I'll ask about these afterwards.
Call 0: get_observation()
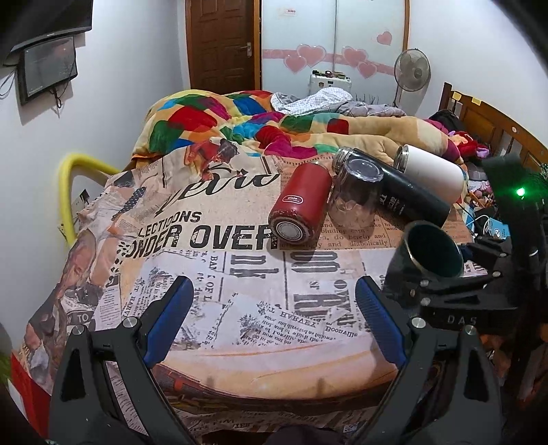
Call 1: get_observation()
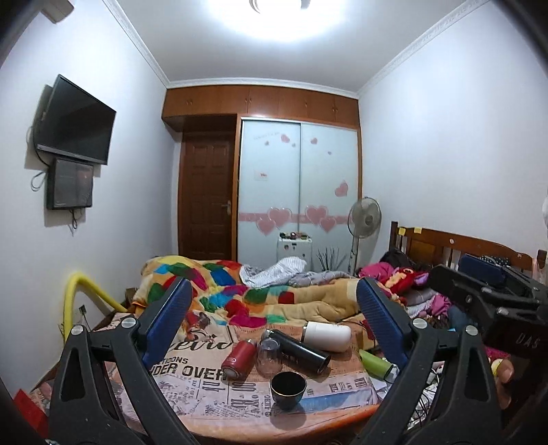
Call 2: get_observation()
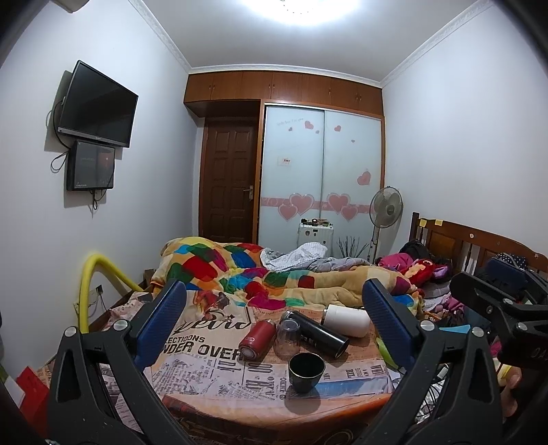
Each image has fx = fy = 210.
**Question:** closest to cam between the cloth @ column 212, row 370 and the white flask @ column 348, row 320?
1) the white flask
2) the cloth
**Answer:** 2

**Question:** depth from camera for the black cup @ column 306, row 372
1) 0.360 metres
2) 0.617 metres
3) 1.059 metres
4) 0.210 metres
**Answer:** 1

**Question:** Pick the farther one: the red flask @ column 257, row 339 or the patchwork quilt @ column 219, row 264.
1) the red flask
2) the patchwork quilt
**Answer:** 2

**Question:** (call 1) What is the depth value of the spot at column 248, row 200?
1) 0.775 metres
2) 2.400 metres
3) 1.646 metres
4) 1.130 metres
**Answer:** 2

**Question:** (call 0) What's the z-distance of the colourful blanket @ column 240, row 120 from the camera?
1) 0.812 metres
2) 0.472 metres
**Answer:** 1

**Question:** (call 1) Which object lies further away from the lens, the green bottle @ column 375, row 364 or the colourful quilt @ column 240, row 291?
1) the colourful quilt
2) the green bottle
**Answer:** 1

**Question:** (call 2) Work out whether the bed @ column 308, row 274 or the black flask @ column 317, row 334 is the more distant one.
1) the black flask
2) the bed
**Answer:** 2

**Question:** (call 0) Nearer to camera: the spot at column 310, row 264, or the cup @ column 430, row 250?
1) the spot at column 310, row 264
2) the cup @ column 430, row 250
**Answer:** 2

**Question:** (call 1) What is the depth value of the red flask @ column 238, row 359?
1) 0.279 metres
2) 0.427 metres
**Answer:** 2

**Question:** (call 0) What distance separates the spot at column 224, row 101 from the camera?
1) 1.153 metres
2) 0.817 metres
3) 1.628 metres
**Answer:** 2

